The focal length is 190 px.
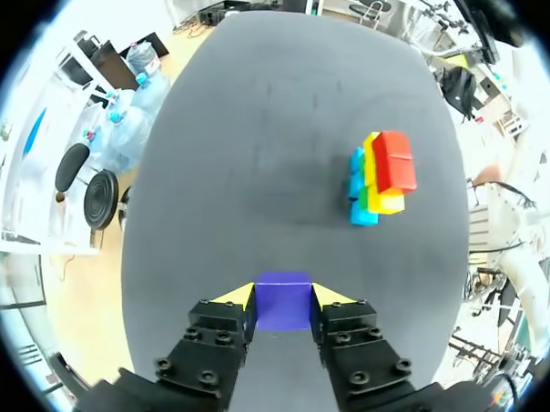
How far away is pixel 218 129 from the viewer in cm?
28.9

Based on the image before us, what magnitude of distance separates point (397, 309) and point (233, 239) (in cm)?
28.5

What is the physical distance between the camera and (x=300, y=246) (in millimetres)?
255

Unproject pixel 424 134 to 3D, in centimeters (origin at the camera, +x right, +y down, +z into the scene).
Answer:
(31.3, -15.7, 29.2)

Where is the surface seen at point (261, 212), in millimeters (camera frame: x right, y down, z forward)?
(-18, 9, 264)

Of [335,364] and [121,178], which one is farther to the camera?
[121,178]

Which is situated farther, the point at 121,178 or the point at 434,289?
the point at 121,178

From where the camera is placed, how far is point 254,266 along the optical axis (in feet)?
0.821

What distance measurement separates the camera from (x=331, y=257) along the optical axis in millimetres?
251

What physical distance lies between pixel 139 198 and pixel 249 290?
28.6 centimetres

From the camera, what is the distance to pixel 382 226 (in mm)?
258

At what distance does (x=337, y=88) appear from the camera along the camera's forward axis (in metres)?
0.307

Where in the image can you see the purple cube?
(283,302)

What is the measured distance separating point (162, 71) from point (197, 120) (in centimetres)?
175.8

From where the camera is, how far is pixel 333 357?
0.046 metres

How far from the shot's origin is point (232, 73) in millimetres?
317

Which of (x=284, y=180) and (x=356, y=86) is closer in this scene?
(x=284, y=180)

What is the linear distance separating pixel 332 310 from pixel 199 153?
287 millimetres
